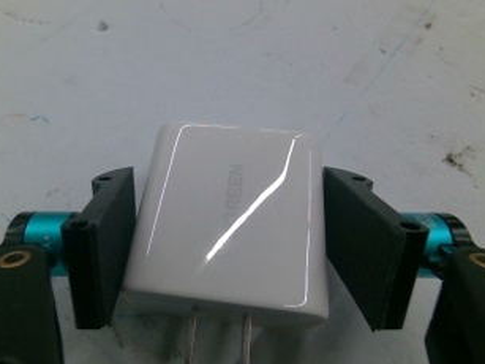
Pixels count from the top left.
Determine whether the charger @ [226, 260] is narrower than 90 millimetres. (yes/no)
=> Yes.
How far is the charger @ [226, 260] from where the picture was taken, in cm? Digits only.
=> 7.5
